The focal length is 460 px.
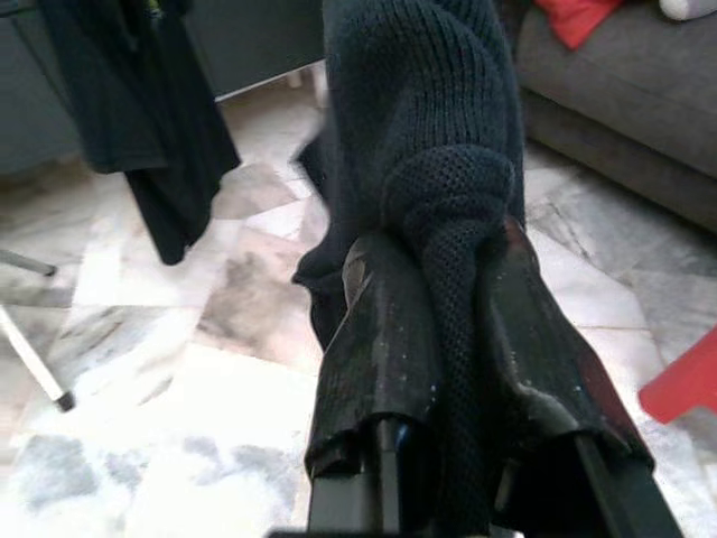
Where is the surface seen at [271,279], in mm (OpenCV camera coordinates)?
(-208, 39, 1092)

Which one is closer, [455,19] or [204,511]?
[455,19]

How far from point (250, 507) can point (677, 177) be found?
1.026 m

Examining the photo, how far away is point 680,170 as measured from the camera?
0.915 meters

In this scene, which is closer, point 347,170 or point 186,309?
point 347,170

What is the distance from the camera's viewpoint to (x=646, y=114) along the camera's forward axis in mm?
903

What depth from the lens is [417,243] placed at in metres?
0.071

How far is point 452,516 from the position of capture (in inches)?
2.40

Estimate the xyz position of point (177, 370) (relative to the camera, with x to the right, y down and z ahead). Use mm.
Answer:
(-376, 222, 943)

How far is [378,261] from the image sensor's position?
70mm

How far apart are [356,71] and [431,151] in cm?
2.4

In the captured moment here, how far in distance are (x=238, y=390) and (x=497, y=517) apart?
0.903m

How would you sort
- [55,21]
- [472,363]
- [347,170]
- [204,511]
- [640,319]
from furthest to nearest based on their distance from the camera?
[640,319], [204,511], [55,21], [347,170], [472,363]

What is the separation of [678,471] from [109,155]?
106.5 centimetres

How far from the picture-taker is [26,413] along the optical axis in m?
0.914

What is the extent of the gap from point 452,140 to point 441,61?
0.54 inches

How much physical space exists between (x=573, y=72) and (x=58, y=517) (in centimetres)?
131.1

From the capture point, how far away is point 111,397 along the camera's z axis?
91.7cm

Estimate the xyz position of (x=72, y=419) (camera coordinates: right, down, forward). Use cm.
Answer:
(-56.5, 30.8, 89.4)

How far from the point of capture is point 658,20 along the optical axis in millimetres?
863

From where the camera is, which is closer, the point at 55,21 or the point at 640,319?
the point at 55,21

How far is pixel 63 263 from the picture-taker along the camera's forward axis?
3.985 feet

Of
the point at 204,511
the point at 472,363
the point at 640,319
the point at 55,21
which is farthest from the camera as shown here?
the point at 640,319
